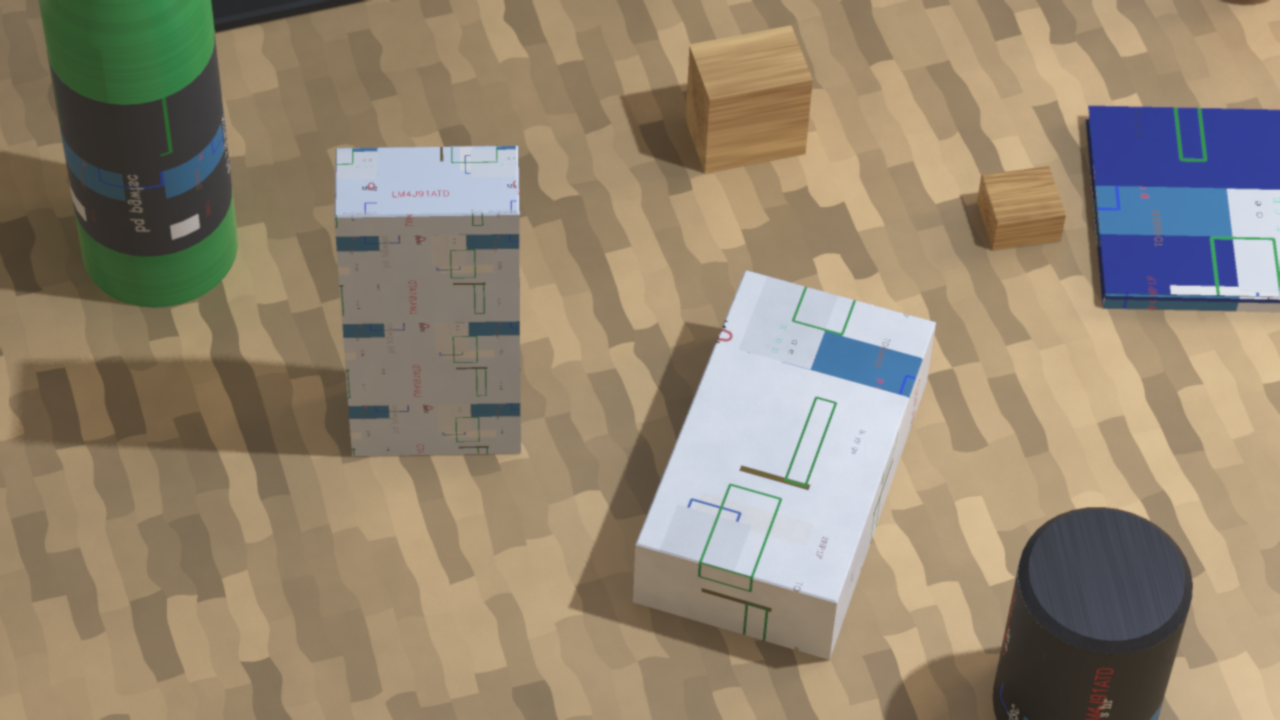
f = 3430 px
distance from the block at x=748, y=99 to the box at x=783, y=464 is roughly 0.2 m
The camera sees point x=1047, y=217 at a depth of 1.7 m.
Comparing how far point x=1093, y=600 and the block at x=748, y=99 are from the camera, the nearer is point x=1093, y=600.
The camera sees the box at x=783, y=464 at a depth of 1.6 m.
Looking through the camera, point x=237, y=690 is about 1.5 m away.
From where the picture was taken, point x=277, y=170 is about 1.7 m away.
